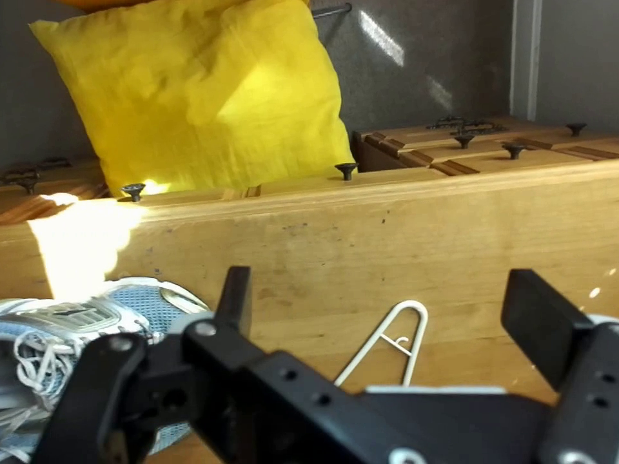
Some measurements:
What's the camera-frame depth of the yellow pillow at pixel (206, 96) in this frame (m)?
approximately 0.67 m
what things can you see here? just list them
pillow, sneakers, hanger, wooden furniture, black gripper
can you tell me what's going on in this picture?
a black robot gripper is held over a wooden surface with sneakers and part of a white hanger near it, and a bright yellow pillow sits behind on wooden furniture with dark knobs.
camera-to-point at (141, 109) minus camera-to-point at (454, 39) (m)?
approximately -0.55 m
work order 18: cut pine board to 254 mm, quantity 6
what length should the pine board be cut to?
254 mm
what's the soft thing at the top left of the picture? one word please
pillow
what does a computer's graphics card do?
it handles the work of drawing images and video for the screen.
